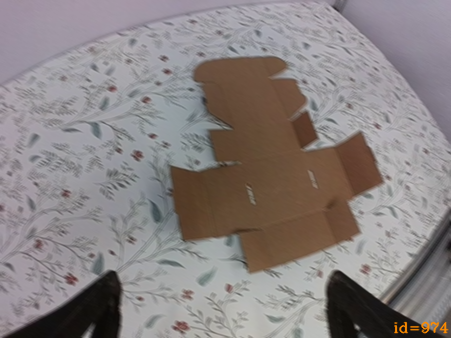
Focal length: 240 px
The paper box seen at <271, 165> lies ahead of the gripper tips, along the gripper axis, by 26.5 centimeters.
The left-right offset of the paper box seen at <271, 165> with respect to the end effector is 7.2 centimeters right.
